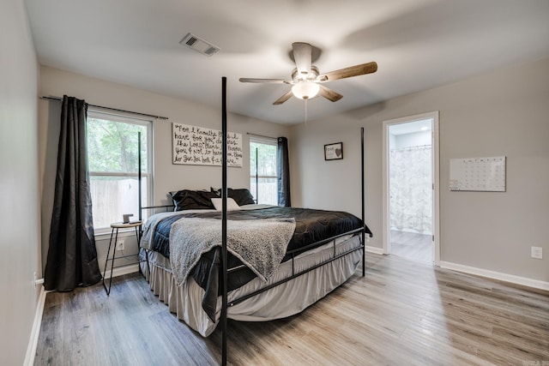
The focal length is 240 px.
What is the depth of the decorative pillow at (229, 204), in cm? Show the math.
Opposite edges: (211, 199), (240, 208)
Actual span ≈ 42.7 cm
Apparent span = √((240 - 211)² + (208 - 199)²) = 30 px
Depth = focal length × actual span / apparent span = 240 × 42.7 / 30 = 341.6 cm
